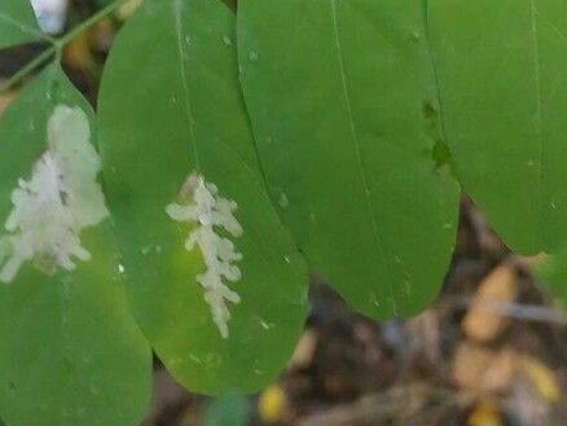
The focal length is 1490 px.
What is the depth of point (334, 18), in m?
0.35
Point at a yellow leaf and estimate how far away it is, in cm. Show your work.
Position in the image: (543, 380)
Opposite edges: (526, 358), (558, 400)
Apparent size = sqrt((558 - 526)^2 + (400 - 358)^2) = 53 px
Real size ≈ 2.1 cm
Depth = focal length * real size / apparent size = 1490 * 2.1 / 53 = 59.0 cm
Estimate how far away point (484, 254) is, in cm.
61.0
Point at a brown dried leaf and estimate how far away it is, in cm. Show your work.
Position in the image: (491, 304)
Opposite edges: (474, 339), (509, 264)
Apparent size = sqrt((509 - 474)^2 + (339 - 264)^2) = 83 px
Real size ≈ 3.3 cm
Depth = focal length * real size / apparent size = 1490 * 3.3 / 83 = 59.2 cm
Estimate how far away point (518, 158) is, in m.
0.35
